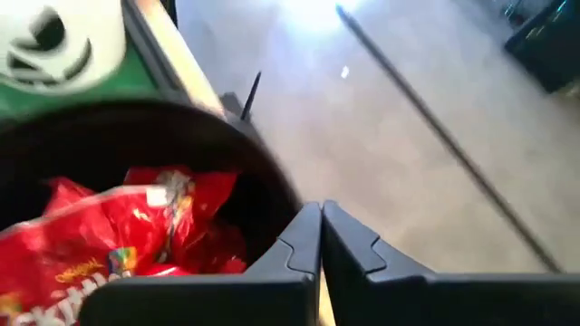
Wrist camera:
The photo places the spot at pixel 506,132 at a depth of 5.6 ft.
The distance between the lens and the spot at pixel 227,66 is 4.7 ft.
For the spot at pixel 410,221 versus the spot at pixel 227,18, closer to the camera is the spot at pixel 410,221.
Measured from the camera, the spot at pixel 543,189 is 5.2 ft away.
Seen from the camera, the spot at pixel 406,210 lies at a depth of 4.3 ft.
